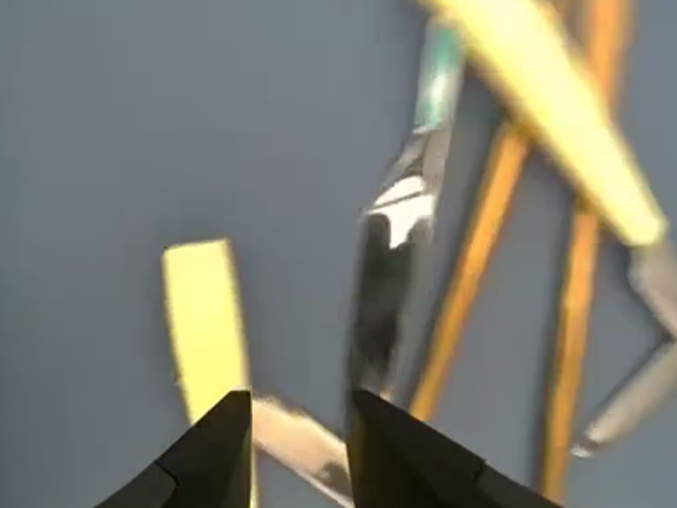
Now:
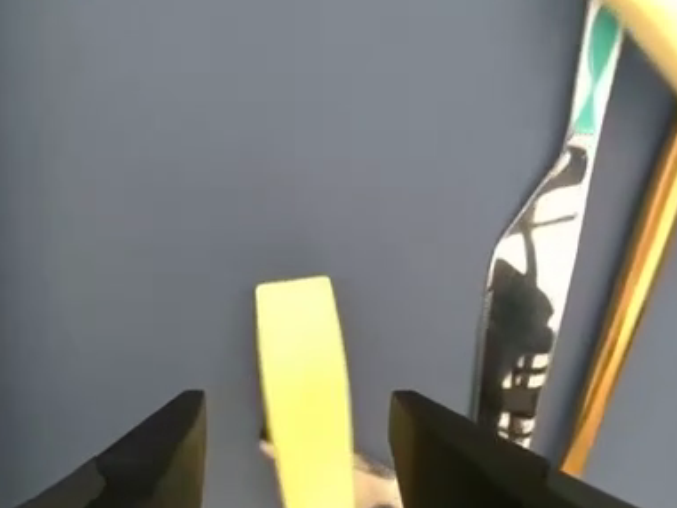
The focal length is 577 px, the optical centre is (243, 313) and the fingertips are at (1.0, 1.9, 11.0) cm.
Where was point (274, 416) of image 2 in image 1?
[184, 359]
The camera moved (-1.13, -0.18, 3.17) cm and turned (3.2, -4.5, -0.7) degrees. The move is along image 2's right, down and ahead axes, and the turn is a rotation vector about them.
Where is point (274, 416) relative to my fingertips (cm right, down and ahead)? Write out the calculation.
Match in image 1: (184, 359)
Lens distortion: small
With the camera's turn undone = (184, 359) rotated by (-3.2, 4.5, 0.7) degrees = (229, 391)
Disparity in x = 229 - 274 = -45 px
Pixels from centre = 229 - 243 = -14 px
Depth = (focal length * move right - pixels from centre * move ahead) / disparity = (577 * (-1.13) - (-14) * 3.17) / (-45) = (-652.01 - (-44.38)) / (-45) = -607.63 / (-45) = 13.5 cm
Right of the camera = (x - centre x) * depth / focal length = (274 - 243) * 13.5 / 577 = 0.7 cm
Down from the camera = (y - centre y) * depth / focal length = (416 - 313) * 13.5 / 577 = 2.4 cm
Offset = (right, down, depth) - fingertips = (0.7, 2.4, 13.5) - (1.0, 1.9, 11.0) = (-0.3, 0.5, 2.5) cm
Between the fingers? no
